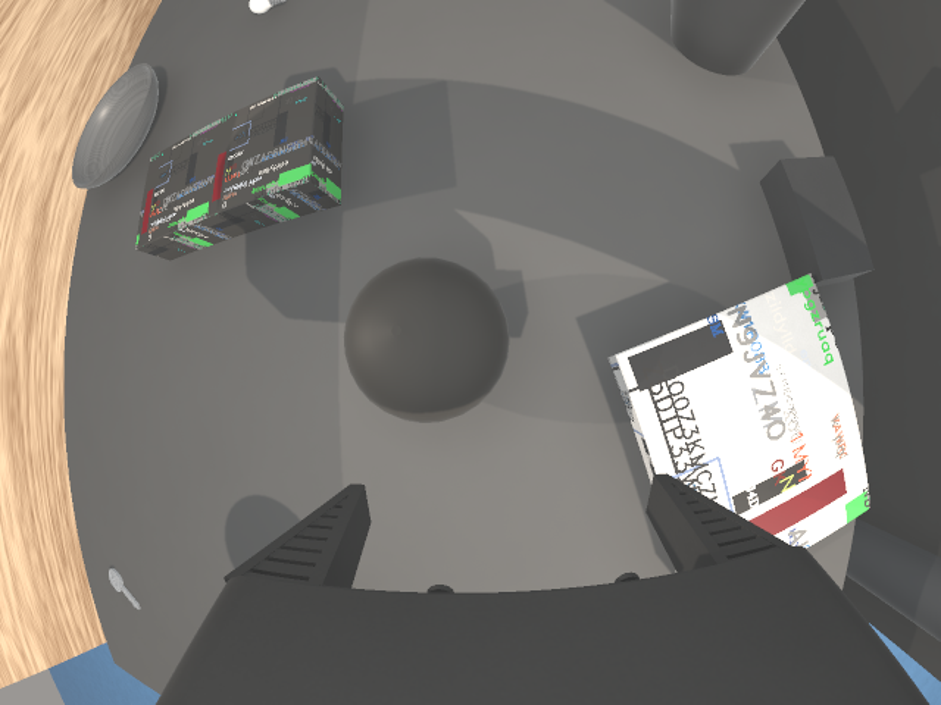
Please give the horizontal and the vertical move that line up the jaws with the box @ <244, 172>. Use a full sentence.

The gripper is lined up with the box @ <244, 172> once it moves 0.15m to the left and 0.12m up.

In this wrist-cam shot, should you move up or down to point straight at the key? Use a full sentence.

To line up on the key, the camera view shows the gripper should go down.

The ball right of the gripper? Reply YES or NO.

NO.

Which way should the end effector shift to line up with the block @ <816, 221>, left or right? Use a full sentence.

Relative to my fingers, the block @ <816, 221> is on my right.

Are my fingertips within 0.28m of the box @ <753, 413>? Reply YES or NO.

YES.

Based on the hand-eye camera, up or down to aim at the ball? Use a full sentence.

In my own camera frame, to point at the ball I have to go up.

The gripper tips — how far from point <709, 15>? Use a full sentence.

Distance from the claw tips to point <709, 15> is estimated at 0.26m.

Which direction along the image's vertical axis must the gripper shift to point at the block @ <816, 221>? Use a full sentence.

Pointing the TCP at the block @ <816, 221> means moving it in the image up.

